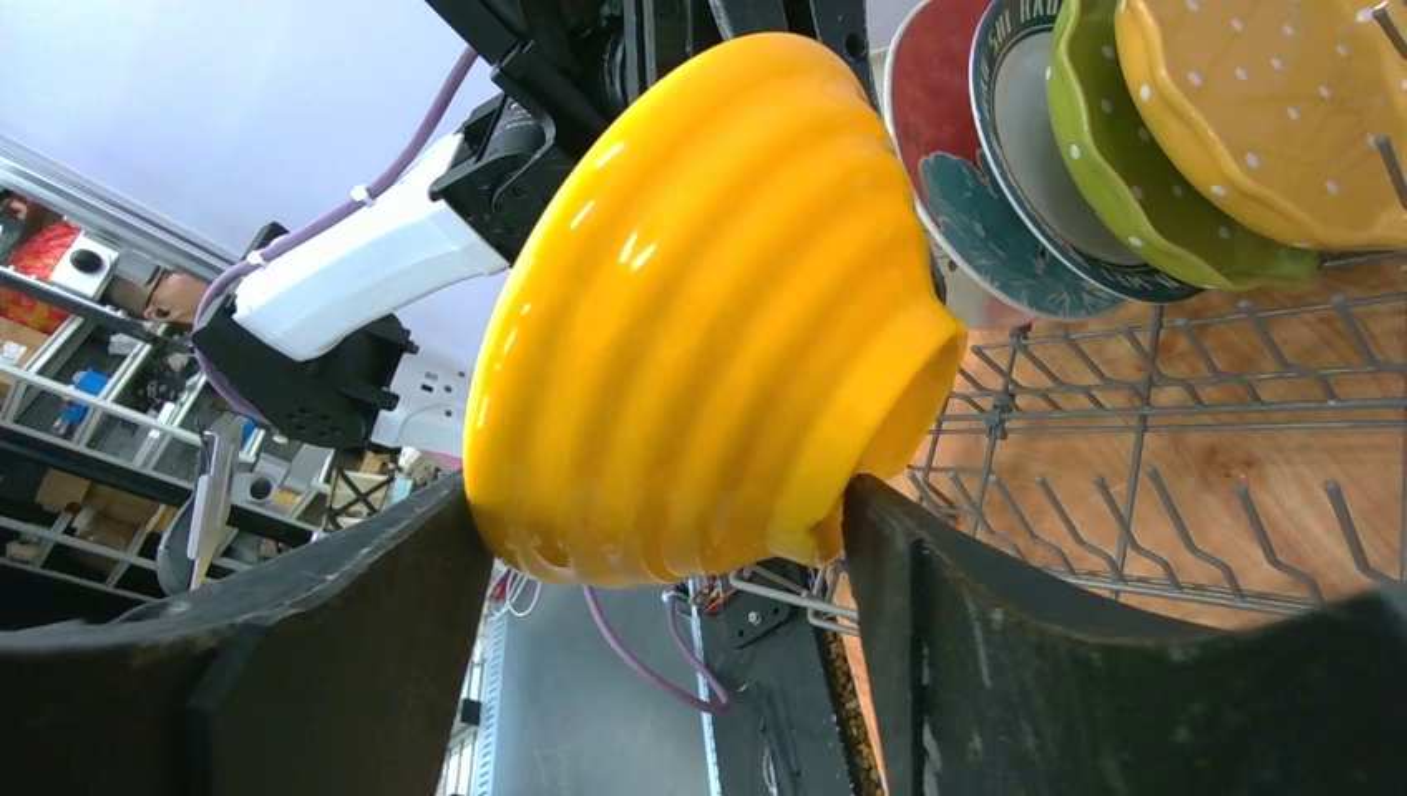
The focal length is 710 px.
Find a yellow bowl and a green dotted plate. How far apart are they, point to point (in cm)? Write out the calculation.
Yellow bowl: pixel (715, 368), depth ≈ 10.8 cm
Green dotted plate: pixel (1193, 244), depth ≈ 33.0 cm
Offset across the image ≈ 23.9 cm
Depth offset = 33.0 - 10.8 = 22.2 cm
Distance = √(offset across the image² + depth offset²) = √(23.9² + 22.2²) = 32.6 cm
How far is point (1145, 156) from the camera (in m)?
0.33
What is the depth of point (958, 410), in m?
0.54
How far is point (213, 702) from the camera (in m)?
0.06
